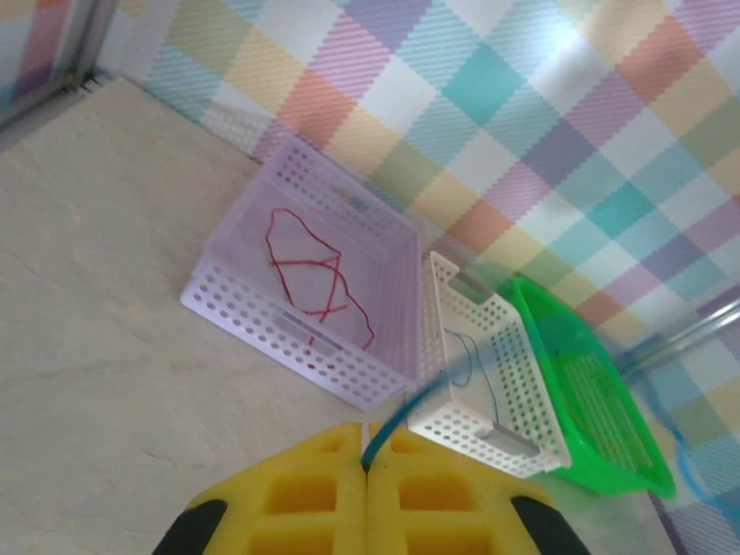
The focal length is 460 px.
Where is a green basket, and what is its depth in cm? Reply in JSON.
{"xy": [613, 428], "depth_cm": 79.1}
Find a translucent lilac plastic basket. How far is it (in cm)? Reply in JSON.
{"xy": [235, 289], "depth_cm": 41.7}
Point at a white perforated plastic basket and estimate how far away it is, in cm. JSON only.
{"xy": [458, 415], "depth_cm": 50.2}
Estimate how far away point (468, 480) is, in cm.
6.9
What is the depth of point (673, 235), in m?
0.829
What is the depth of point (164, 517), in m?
0.320
